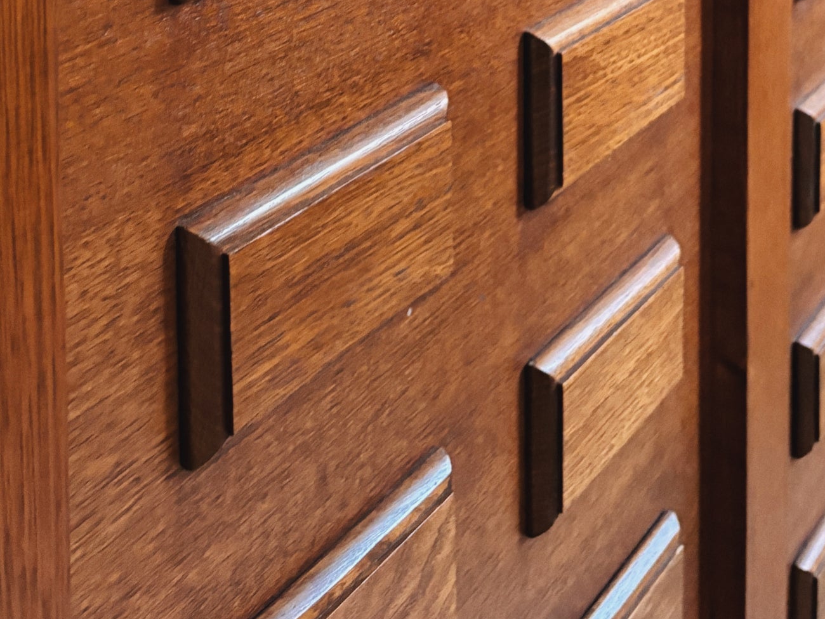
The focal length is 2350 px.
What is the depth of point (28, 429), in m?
0.661
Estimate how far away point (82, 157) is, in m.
0.694
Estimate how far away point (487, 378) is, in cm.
94.3
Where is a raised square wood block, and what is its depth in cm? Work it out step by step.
Location: (308, 266)
Edges: (180, 417), (444, 94)
Size in the image = √((444 - 180)² + (417 - 94)²) = 417 px
Real size ≈ 14.0 cm
Distance from the camera = focal length · real size / size in the image = 2350 · 14.0 / 417 = 78.9 cm
